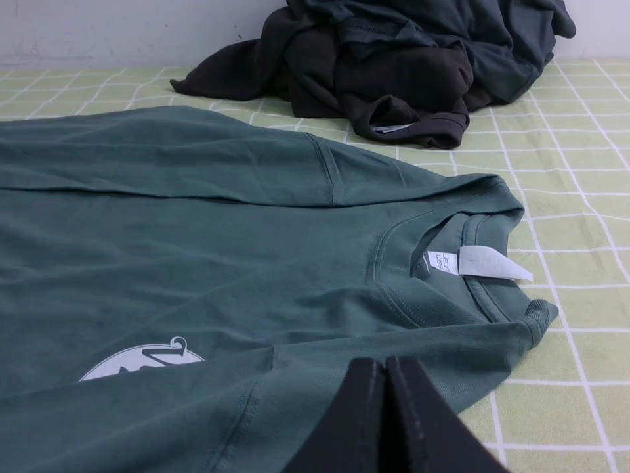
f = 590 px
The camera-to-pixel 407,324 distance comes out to 0.35 m.
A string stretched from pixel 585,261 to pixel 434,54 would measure 0.26 m.
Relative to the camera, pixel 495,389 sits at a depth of 0.31 m.
